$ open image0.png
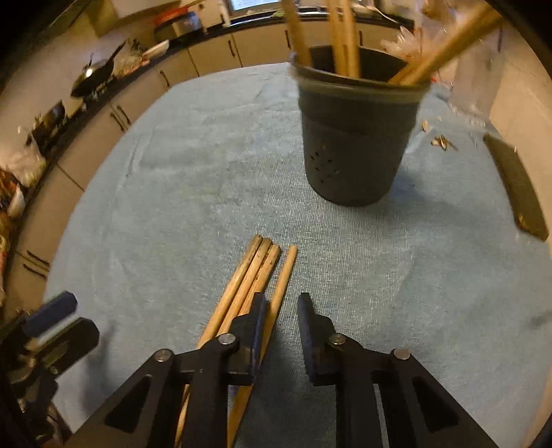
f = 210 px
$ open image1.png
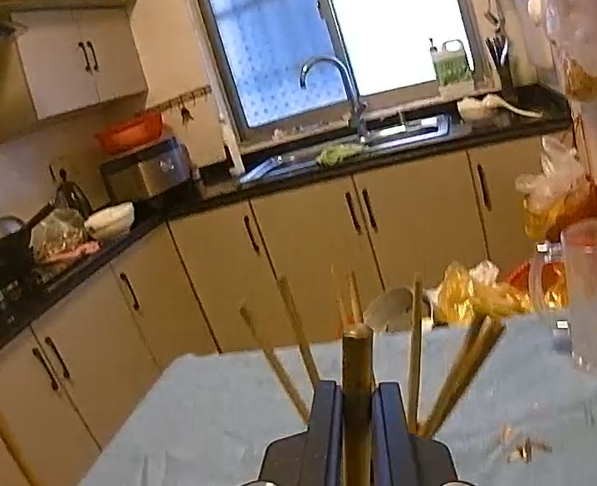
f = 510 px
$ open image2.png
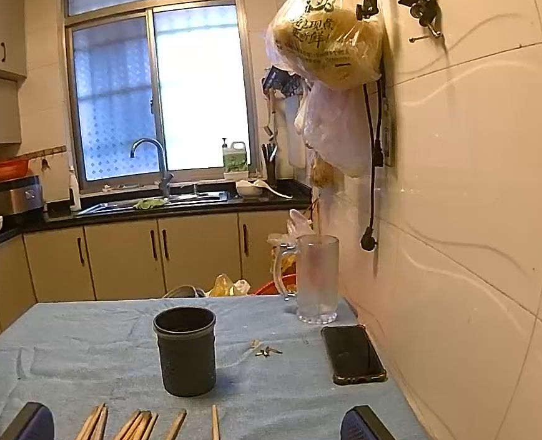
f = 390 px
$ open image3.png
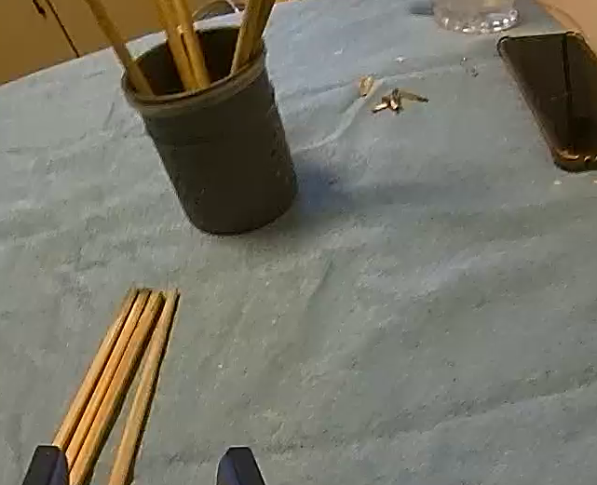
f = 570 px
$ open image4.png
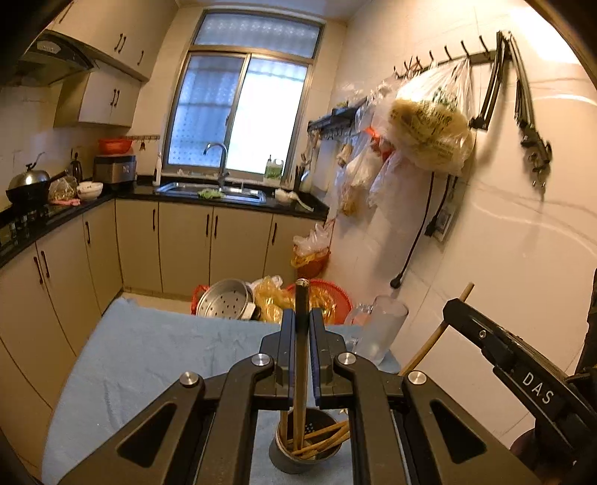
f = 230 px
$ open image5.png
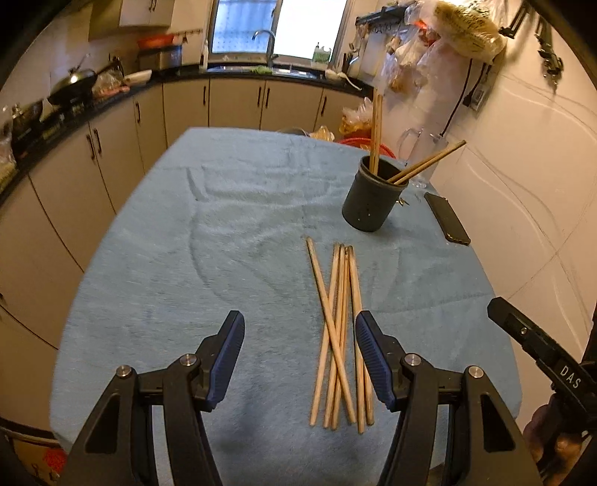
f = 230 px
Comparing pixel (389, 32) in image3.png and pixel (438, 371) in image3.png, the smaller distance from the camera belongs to pixel (438, 371) in image3.png.
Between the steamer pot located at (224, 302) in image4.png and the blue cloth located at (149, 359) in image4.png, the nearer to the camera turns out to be the blue cloth.
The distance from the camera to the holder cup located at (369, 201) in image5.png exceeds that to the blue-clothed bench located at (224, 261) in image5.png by 0.048 m.
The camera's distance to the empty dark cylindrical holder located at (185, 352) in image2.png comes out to 0.446 m.
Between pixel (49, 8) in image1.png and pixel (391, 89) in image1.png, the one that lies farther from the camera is pixel (391, 89) in image1.png.
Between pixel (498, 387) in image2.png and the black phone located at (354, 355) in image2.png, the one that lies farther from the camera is the black phone located at (354, 355) in image2.png.
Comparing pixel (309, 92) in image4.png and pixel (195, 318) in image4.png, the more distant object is pixel (309, 92) in image4.png.
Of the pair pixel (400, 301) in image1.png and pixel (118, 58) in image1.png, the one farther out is pixel (118, 58) in image1.png.
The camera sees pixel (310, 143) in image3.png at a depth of 0.392 m.
